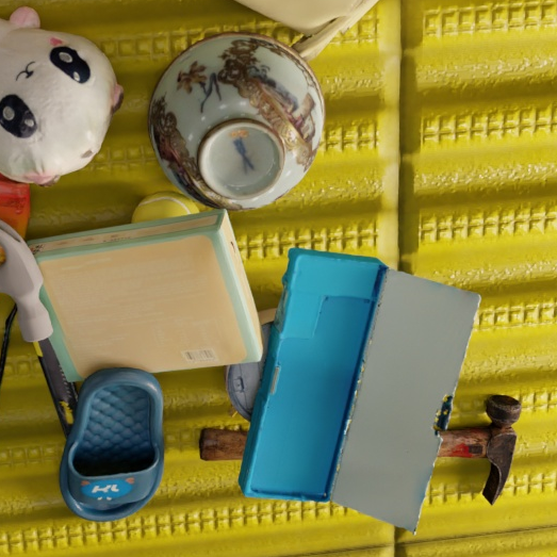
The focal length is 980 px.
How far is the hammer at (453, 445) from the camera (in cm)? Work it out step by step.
Edges: (201, 430), (509, 477)
Physical span parallel to the image plane ≈ 32.2 cm
Span in pixels = √((509 - 201)² + (477 - 430)²) = 312 px
Depth = focal length · physical span / span in pixels = 980 · 32.2 / 312 = 101.1 cm
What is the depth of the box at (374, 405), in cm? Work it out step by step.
Edges: (378, 259), (316, 501)
Physical span parallel to the image plane ≈ 23.2 cm
Span in pixels = √((378 - 316)² + (501 - 259)²) = 250 px
Depth = focal length · physical span / span in pixels = 980 · 23.2 / 250 = 90.9 cm
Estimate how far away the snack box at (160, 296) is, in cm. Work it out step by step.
Edges: (49, 314), (248, 282)
Physical span parallel to the image plane ≈ 18.3 cm
Span in pixels = √((248 - 49)² + (314 - 282)²) = 202 px
Depth = focal length · physical span / span in pixels = 980 · 18.3 / 202 = 88.8 cm
